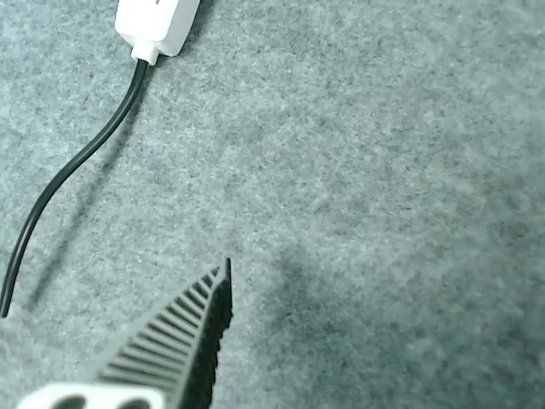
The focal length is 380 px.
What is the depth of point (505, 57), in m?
0.161
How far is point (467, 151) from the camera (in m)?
0.155
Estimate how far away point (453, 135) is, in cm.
15.7
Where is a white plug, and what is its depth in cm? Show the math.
Pixel: (156, 25)
Edges: (118, 32), (188, 32)
Apparent span = 188 - 118 = 70 px
Actual span ≈ 3.2 cm
Distance = focal length × actual span / apparent span = 380 × 3.2 / 70 = 17.4 cm
